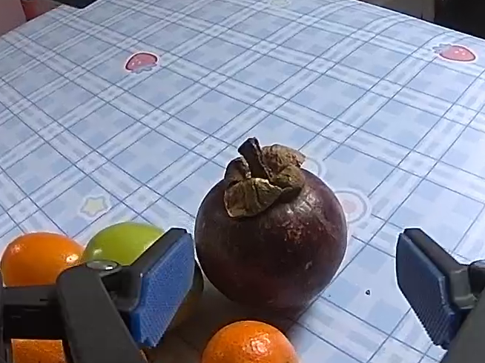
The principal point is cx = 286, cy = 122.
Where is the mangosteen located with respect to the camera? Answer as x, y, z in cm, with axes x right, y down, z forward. (-0.7, 4.7, 19.5)
